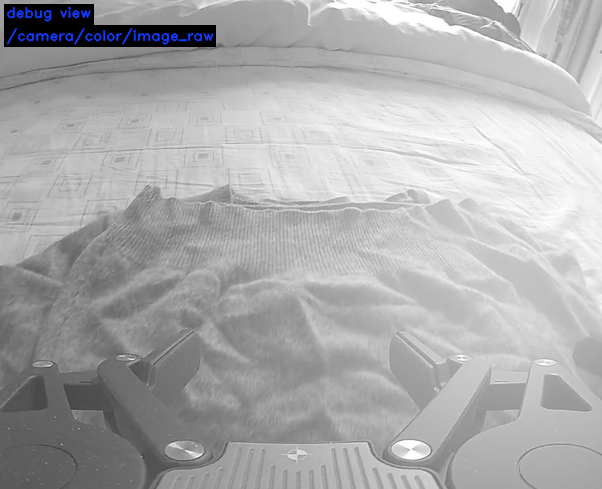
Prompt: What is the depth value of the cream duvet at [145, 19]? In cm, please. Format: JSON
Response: {"result_cm": 47.6}

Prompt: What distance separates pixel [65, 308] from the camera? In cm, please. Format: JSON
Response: {"result_cm": 18.5}

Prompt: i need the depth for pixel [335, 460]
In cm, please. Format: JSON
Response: {"result_cm": 5.9}

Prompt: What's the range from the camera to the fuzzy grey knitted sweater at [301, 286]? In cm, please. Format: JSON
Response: {"result_cm": 21.9}

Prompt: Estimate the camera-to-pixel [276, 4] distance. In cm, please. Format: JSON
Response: {"result_cm": 53.4}

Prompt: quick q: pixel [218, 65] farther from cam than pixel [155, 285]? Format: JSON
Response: {"result": true}

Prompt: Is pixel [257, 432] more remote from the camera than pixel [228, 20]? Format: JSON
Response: {"result": false}

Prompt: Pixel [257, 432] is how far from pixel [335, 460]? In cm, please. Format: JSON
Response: {"result_cm": 11.3}

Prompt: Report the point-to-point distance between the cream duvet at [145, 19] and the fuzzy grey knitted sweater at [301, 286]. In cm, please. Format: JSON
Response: {"result_cm": 50.7}

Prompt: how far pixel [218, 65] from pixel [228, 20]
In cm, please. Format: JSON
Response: {"result_cm": 7.5}

